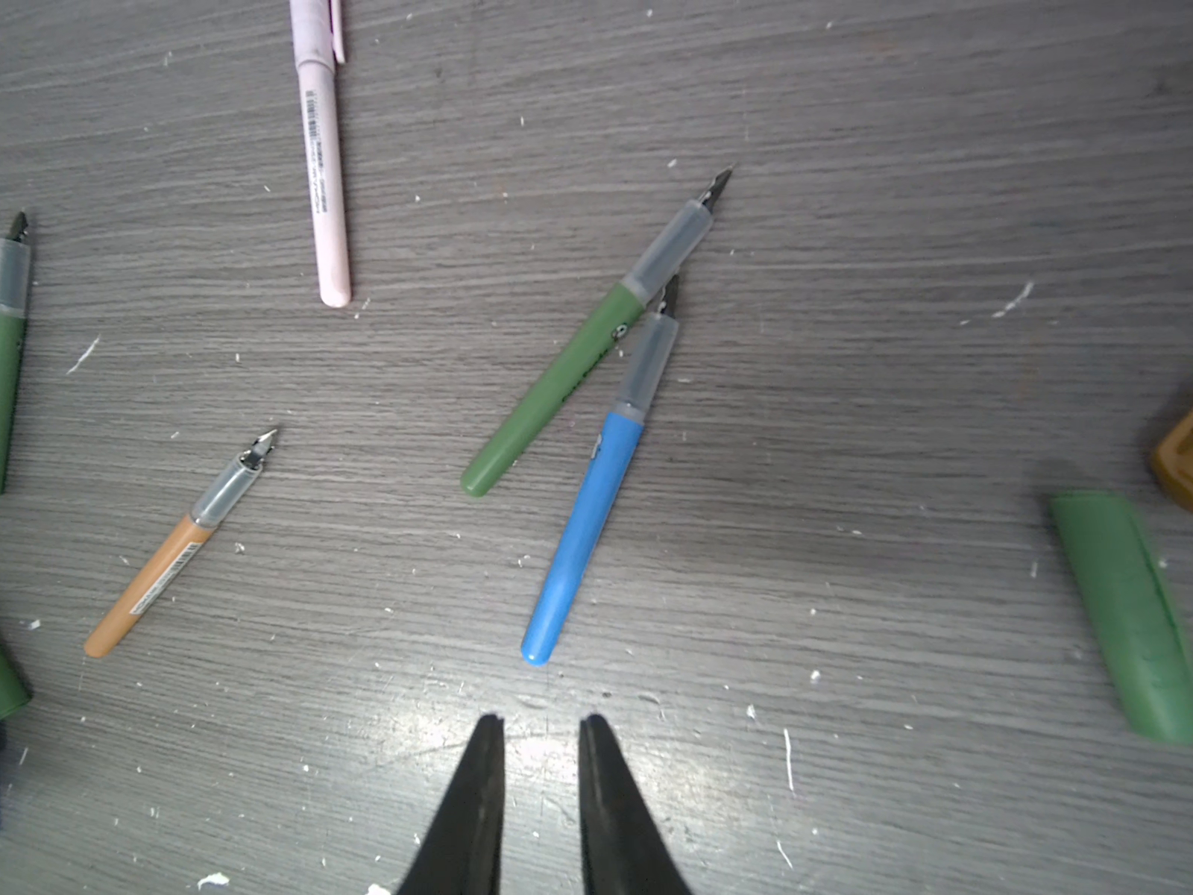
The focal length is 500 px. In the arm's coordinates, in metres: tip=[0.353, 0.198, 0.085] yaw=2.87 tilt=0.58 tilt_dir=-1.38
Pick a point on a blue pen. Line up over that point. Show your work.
Blue pen: pixel (590, 512)
Spot straight below the gripper: (614, 630)
Gap right in the picture ≈ -0.006 m
Gap up in the picture ≈ 0.037 m
Picture right, in the arm's axes = (cos(yaw), sin(yaw)) = (cos(2.87), sin(2.87)) = (-0.963, 0.268)
Picture up, in the arm's axes = (-sin(yaw), cos(yaw)) = (-0.268, -0.963)
Move = gap right × picture right + gap up × picture up = -0.006 × (-0.963, 0.268) + 0.037 × (-0.268, -0.963) = (-0.004, -0.037) m
Target = tip + move = (0.353, 0.198) + (-0.004, -0.037) = (0.349, 0.161) m
Distance to move = √((-0.004)² + (-0.037)²) = 0.037 m
Lined up to begin with (within 0.02 m)? 0.037 ≥ 0.02, so no
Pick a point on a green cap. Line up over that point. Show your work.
Green cap: pixel (1132, 620)
Spot straight below the gripper: (614, 630)
Gap right in the picture ≈ 0.127 m
Gap up in the picture ≈ 0.016 m
Picture right, in the arm's axes = (cos(yaw), sin(yaw)) = (cos(2.87), sin(2.87)) = (-0.963, 0.268)
Picture up, in the arm's axes = (-sin(yaw), cos(yaw)) = (-0.268, -0.963)
Move = gap right × picture right + gap up × picture up = 0.127 × (-0.963, 0.268) + 0.016 × (-0.268, -0.963) = (-0.127, 0.019) m
Target = tip + move = (0.353, 0.198) + (-0.127, 0.019) = (0.226, 0.217) m
Distance to move = √((-0.127)² + 0.019²) = 0.128 m
Lined up to begin with (within 0.02 m)? 0.128 ≥ 0.02, so no
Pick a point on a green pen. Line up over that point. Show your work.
Green pen: pixel (559, 373)
Spot straight below the gripper: (614, 630)
Gap right in the picture ≈ -0.015 m
Gap up in the picture ≈ 0.078 m
Picture right, in the arm's axes = (cos(yaw), sin(yaw)) = (cos(2.87), sin(2.87)) = (-0.963, 0.268)
Picture up, in the arm's axes = (-sin(yaw), cos(yaw)) = (-0.268, -0.963)
Move = gap right × picture right + gap up × picture up = -0.015 × (-0.963, 0.268) + 0.078 × (-0.268, -0.963) = (-0.006, -0.079) m
Target = tip + move = (0.353, 0.198) + (-0.006, -0.079) = (0.347, 0.119) m
Distance to move = √((-0.006)² + (-0.079)²) = 0.079 m
Lined up to begin with (within 0.02 m)? 0.079 ≥ 0.02, so no
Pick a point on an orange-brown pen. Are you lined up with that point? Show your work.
Orange-brown pen: pixel (177, 543)
Spot straight below the gripper: (614, 630)
Gap right in the picture ≈ -0.167 m
Gap up in the picture ≈ 0.022 m
Picture right, in the arm's axes = (cos(yaw), sin(yaw)) = (cos(2.87), sin(2.87)) = (-0.963, 0.268)
Picture up, in the arm's axes = (-sin(yaw), cos(yaw)) = (-0.268, -0.963)
Move = gap right × picture right + gap up × picture up = -0.167 × (-0.963, 0.268) + 0.022 × (-0.268, -0.963) = (0.155, -0.066) m
Target = tip + move = (0.353, 0.198) + (0.155, -0.066) = (0.508, 0.132) m
Distance to move = √(0.155² + (-0.066)²) = 0.168 m
Lined up (within 0.02 m)? 0.168 ≥ 0.02, so no
